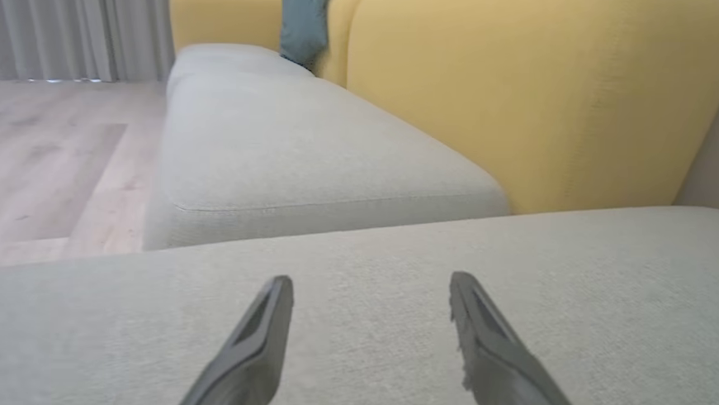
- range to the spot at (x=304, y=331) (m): 0.248
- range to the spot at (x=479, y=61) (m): 0.819
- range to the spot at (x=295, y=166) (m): 0.605
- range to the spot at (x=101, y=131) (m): 1.946
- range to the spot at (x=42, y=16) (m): 2.914
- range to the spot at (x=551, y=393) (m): 0.065
